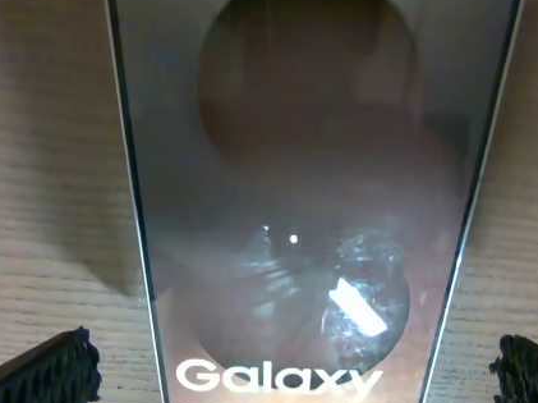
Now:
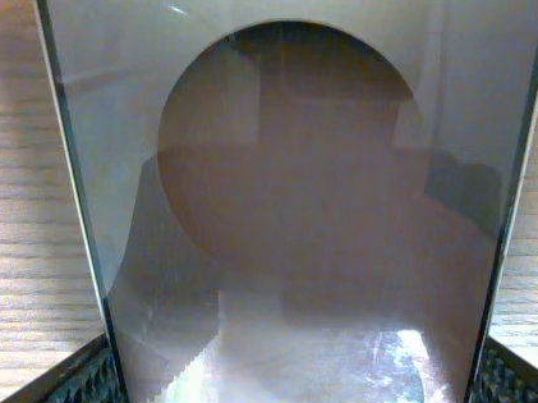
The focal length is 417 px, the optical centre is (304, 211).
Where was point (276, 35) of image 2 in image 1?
out of view
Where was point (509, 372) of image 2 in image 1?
on the gripper
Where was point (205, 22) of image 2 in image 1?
out of view
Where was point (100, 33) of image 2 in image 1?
out of view
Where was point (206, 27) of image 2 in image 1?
out of view
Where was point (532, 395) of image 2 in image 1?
on the gripper
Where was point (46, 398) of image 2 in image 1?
on the gripper
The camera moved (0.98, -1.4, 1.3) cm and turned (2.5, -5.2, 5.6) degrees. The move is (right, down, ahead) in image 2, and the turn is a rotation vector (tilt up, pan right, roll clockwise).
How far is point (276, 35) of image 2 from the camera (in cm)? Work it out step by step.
Same point in image 1: out of view, so can't triangulate
Estimated depth ≈ 6.8 cm
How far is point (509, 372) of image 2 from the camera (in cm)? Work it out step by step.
Same point in image 1: it moves with the camera, so can't triangulate
Estimated depth ≈ 7.5 cm
